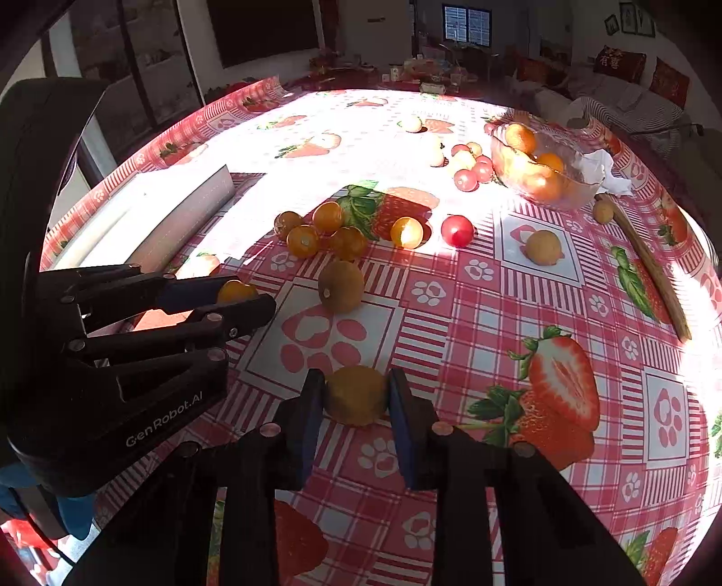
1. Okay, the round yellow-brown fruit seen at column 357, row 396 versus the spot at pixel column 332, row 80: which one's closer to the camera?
The round yellow-brown fruit seen at column 357, row 396
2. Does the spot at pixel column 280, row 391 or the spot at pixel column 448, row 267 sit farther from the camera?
The spot at pixel column 448, row 267
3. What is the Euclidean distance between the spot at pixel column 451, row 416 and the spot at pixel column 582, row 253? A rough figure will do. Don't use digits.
Seven inches
